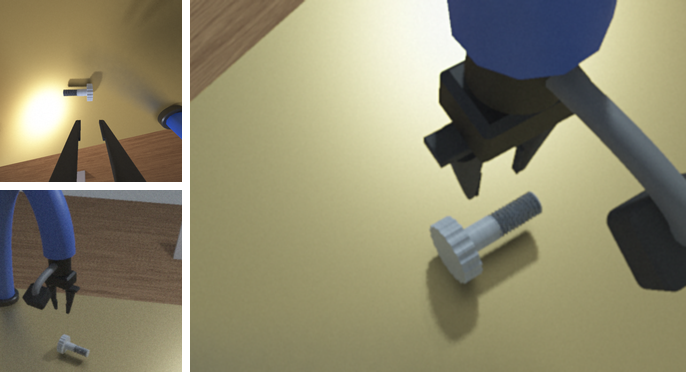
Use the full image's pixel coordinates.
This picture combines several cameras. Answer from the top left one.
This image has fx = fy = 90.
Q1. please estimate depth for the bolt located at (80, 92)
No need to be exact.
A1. Approx. 24 centimetres

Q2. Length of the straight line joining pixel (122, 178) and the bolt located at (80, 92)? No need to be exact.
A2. Approx. 19 centimetres

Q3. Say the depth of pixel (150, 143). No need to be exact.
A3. Approx. 180 centimetres

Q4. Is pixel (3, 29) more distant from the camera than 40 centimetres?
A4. No

